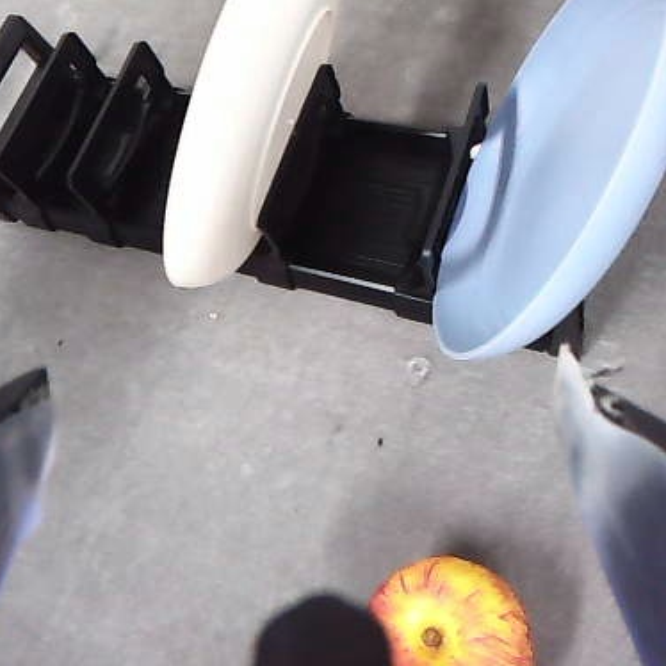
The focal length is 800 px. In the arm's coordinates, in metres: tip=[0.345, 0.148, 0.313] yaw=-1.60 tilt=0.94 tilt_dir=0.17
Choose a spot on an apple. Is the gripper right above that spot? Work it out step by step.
Apple: pixel (447, 615)
Going straight down, the gripper lands at: (451, 589)
Offset right in the image: about -0.003 m
Offset up in the image: about -0.009 m
Image right, in the arm's axes = (cos(yaw), sin(yaw)) = (cos(-1.60), sin(-1.60)) = (-0.029, -1.000)
Image up, in the arm's axes = (-sin(yaw), cos(yaw)) = (1.000, -0.029)
Move = offset right * image right + offset up * image up = -0.003 * (-0.029, -1.000) + (-0.009) * (1.000, -0.029) = (-0.009, 0.003) m
New position = tip + move = (0.345, 0.148) + (-0.009, 0.003) = (0.336, 0.151) m
Length of the move = sqrt((-0.009)^2 + 0.003^2) = 0.009 m
Lined up (within 0.02 m)? 0.009 < 0.02, so yes
